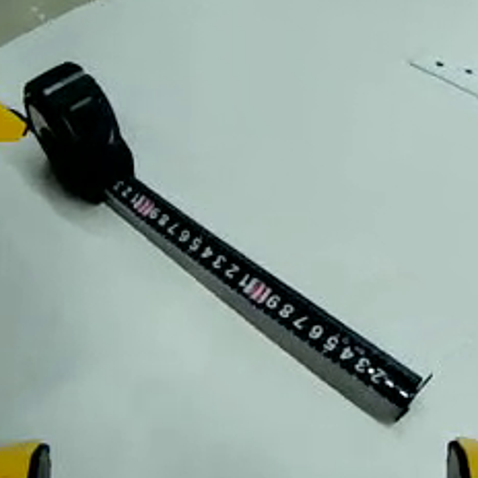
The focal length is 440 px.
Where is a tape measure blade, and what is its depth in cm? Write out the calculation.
Pixel: (266, 297)
Edge pixels: (244, 316), (273, 274)
Apparent size = √((273 − 244)² + (316 − 274)²) = 51 px
Real size ≈ 2.8 cm
Distance from the camera = focal length × real size ÷ apparent size = 440 × 2.8 ÷ 51 = 24.2 cm
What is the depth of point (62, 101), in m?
0.249
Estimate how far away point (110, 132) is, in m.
0.270
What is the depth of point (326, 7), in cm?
50.2
